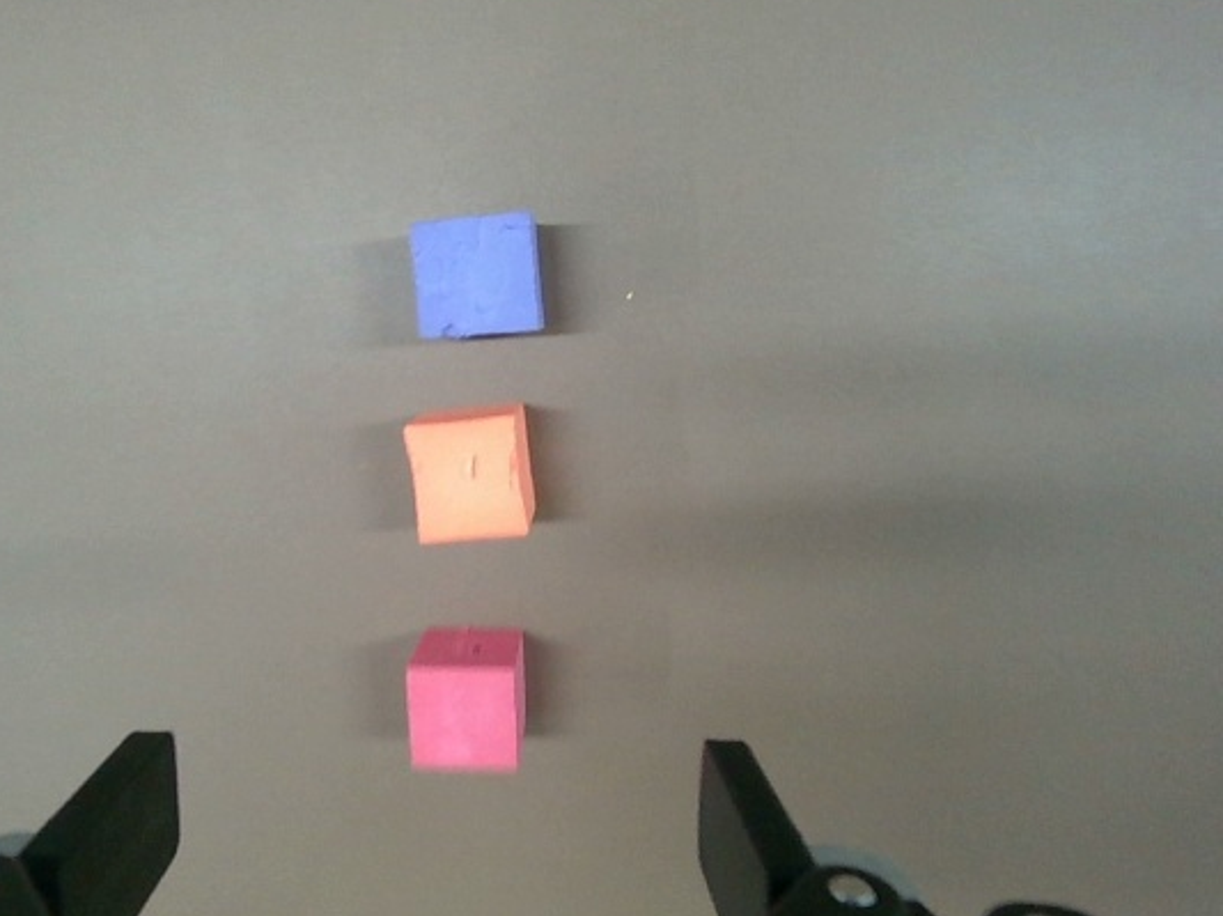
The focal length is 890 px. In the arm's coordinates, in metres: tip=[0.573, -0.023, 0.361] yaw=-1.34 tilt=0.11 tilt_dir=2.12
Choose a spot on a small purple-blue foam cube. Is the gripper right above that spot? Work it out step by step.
Small purple-blue foam cube: at (476, 265)
Spot straight below the gripper: (543, 482)
Error right in the image ≈ -0.029 m
Error up in the image ≈ 0.121 m
Image right, in the arm's axes = (cos(yaw), sin(yaw)) = (cos(-1.34), sin(-1.34)) = (0.229, -0.973)
Image up, in the arm's axes = (-sin(yaw), cos(yaw)) = (0.973, 0.229)
Move = error right * image right + error up * image up = -0.029 * (0.229, -0.973) + 0.121 * (0.973, 0.229) = (0.111, 0.056) m
Target = tip + move = (0.573, -0.023) + (0.111, 0.056) = (0.684, 0.033) m
Length of the move = sqrt(0.111^2 + 0.056^2) = 0.124 m
Lined up (within 0.02 m)? 0.124 >= 0.02, so no
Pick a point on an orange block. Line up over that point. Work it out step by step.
Orange block: at (466, 453)
Spot straight below the gripper: (543, 482)
Error right in the image ≈ -0.036 m
Error up in the image ≈ 0.025 m
Image right, in the arm's axes = (cos(yaw), sin(yaw)) = (cos(-1.34), sin(-1.34)) = (0.229, -0.973)
Image up, in the arm's axes = (-sin(yaw), cos(yaw)) = (0.973, 0.229)
Move = error right * image right + error up * image up = -0.036 * (0.229, -0.973) + 0.025 * (0.973, 0.229) = (0.016, 0.041) m
Target = tip + move = (0.573, -0.023) + (0.016, 0.041) = (0.589, 0.018) m
Length of the move = sqrt(0.016^2 + 0.041^2) = 0.044 m
Lined up before the move (within 0.02 m)? 0.044 >= 0.02, so no
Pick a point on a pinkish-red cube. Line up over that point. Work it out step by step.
Pinkish-red cube: at (466, 671)
Spot straight below the gripper: (543, 482)
Error right in the image ≈ -0.040 m
Error up in the image ≈ -0.095 m
Image right, in the arm's axes = (cos(yaw), sin(yaw)) = (cos(-1.34), sin(-1.34)) = (0.229, -0.973)
Image up, in the arm's axes = (-sin(yaw), cos(yaw)) = (0.973, 0.229)
Move = error right * image right + error up * image up = -0.040 * (0.229, -0.973) + (-0.095) * (0.973, 0.229) = (-0.102, 0.017) m
Target = tip + move = (0.573, -0.023) + (-0.102, 0.017) = (0.471, -0.006) m
Length of the move = sqrt((-0.102)^2 + 0.017^2) = 0.103 m
Lined up before the move (within 0.02 m)? 0.103 >= 0.02, so no
